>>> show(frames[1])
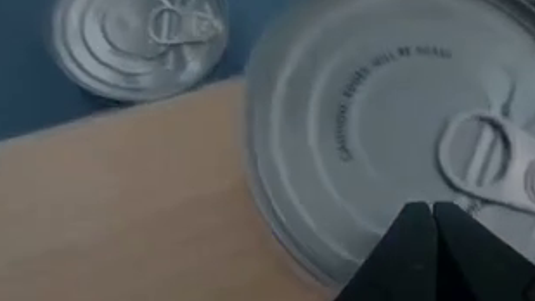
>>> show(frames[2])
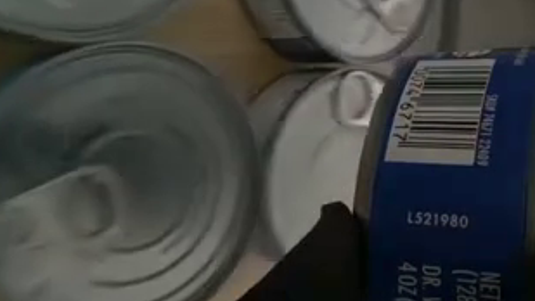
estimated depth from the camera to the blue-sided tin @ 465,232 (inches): 3.3
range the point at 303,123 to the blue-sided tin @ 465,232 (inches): 4.9
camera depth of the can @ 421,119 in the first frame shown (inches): 5.0
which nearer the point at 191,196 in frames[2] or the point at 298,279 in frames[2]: point at 298,279 in frames[2]
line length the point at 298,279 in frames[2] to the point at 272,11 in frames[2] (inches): 6.0
